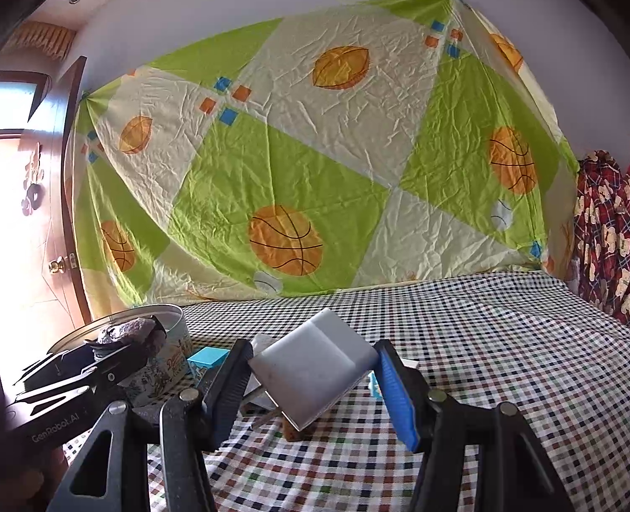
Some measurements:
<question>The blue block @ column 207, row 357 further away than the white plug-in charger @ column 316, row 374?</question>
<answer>yes</answer>
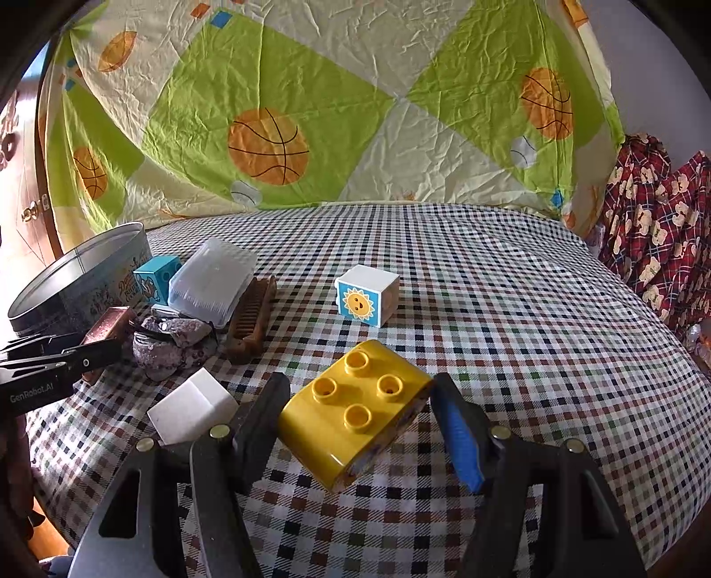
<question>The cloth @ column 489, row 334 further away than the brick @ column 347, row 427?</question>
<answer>yes</answer>
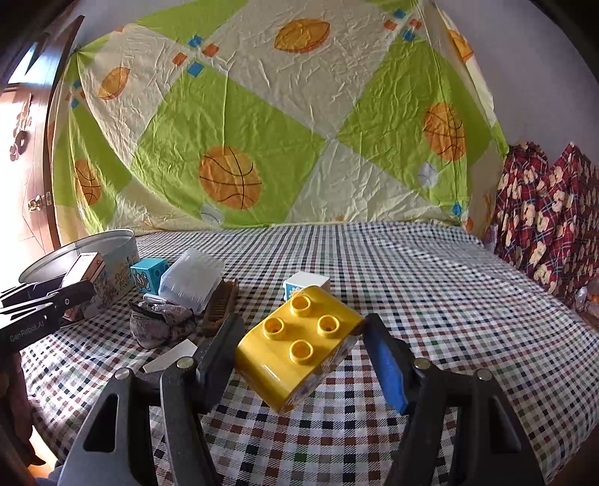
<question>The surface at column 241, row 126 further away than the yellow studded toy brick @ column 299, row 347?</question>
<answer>yes</answer>
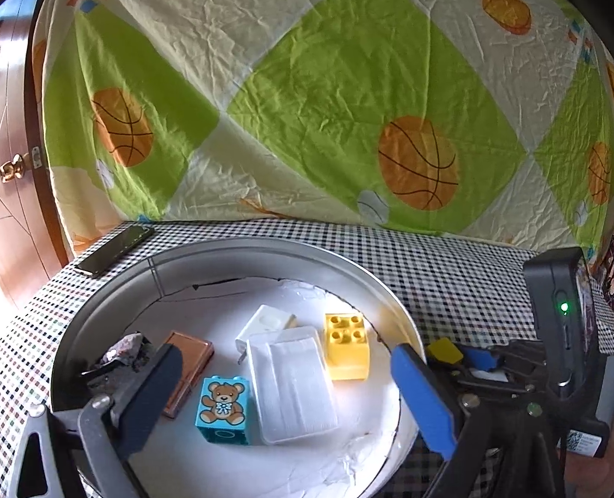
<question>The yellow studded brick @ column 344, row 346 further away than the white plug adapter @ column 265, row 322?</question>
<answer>no</answer>
